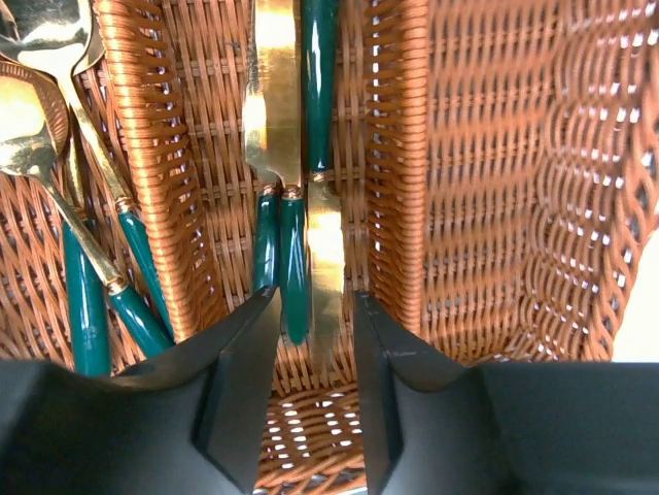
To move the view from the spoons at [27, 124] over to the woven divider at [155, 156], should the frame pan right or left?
right
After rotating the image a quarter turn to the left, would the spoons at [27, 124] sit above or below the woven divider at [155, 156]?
below
